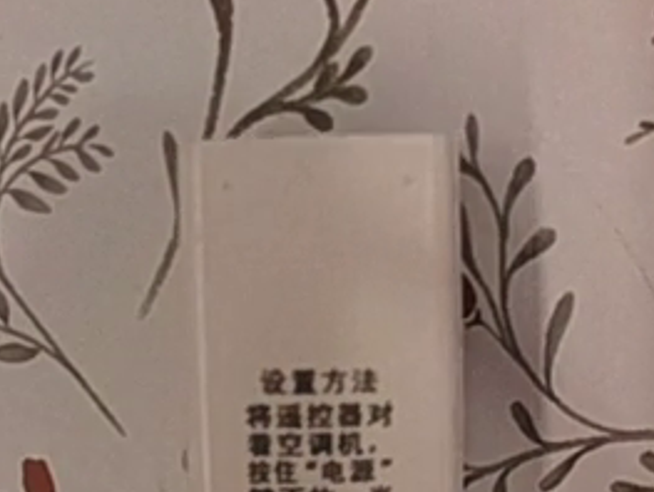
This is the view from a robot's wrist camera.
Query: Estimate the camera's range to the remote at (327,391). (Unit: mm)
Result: 85 mm
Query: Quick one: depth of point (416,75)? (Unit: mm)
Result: 120 mm
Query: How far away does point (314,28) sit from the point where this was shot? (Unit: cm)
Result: 12.0 cm
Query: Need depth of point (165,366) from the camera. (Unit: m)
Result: 0.124 m
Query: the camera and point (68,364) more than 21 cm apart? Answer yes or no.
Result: No
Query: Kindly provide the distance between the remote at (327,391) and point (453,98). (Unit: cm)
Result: 5.3 cm
